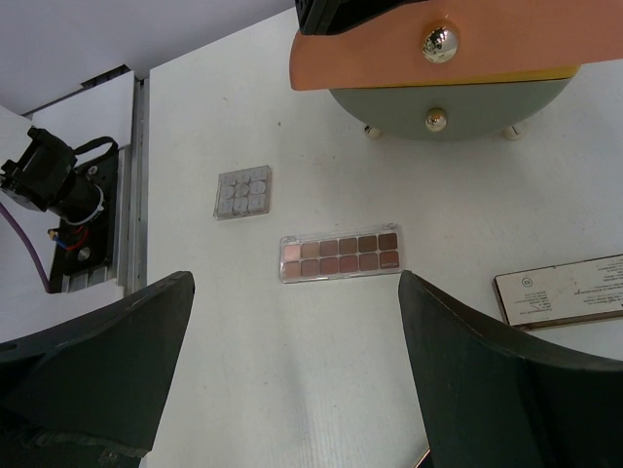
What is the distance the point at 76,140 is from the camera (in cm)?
64.4

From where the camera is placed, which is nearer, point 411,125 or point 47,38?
point 411,125

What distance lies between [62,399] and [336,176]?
1.332 feet

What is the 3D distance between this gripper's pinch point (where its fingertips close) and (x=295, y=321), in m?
0.251

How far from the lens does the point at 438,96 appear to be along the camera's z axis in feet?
1.182

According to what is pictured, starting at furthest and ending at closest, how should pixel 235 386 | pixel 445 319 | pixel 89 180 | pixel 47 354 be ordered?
1. pixel 89 180
2. pixel 235 386
3. pixel 445 319
4. pixel 47 354

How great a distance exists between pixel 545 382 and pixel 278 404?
0.334 metres

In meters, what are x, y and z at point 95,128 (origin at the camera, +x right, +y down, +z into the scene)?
(-0.368, -0.190, 0.643)

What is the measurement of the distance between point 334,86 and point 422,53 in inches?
2.69

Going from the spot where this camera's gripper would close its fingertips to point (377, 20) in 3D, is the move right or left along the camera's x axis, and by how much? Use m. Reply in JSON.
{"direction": "right", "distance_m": 0.045}

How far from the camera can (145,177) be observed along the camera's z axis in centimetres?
55.9

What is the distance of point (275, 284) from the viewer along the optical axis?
416 millimetres

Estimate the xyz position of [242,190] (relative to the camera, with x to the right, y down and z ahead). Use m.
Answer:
(-0.087, -0.061, 0.478)

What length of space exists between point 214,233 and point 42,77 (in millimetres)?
513

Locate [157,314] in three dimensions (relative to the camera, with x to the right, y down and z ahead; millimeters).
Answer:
(-47, 23, 116)

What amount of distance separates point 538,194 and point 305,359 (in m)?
0.283

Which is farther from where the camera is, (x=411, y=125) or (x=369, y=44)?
(x=411, y=125)

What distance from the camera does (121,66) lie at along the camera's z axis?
696mm

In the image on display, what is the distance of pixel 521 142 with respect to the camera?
16.03 inches

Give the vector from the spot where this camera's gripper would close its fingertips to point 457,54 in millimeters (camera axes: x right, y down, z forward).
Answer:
(95, -130, 82)

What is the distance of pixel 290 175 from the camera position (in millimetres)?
478

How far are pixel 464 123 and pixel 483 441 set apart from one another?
0.364 meters

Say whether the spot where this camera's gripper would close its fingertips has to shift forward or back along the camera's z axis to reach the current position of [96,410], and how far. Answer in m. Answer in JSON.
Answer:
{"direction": "back", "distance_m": 0.066}

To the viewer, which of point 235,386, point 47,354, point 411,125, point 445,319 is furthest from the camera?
point 411,125

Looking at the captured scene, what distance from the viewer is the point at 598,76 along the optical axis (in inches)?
16.39

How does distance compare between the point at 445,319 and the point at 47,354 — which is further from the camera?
the point at 445,319

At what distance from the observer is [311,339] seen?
0.378 m
